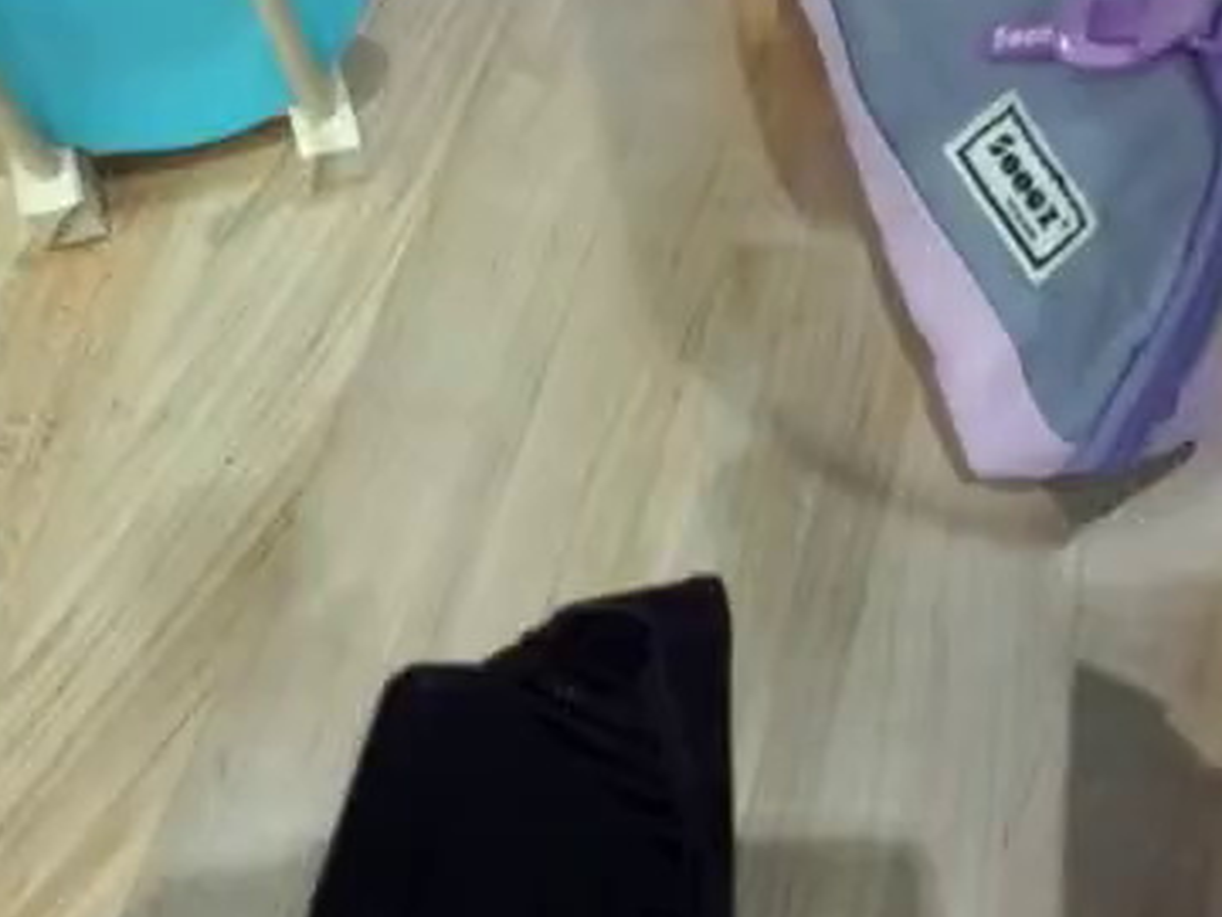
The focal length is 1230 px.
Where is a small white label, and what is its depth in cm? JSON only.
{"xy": [1026, 198], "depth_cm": 28.2}
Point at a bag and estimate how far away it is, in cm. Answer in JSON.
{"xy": [1064, 35], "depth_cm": 26.3}
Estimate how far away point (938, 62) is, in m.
0.291
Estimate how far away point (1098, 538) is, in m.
0.306
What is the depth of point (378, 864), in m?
0.133
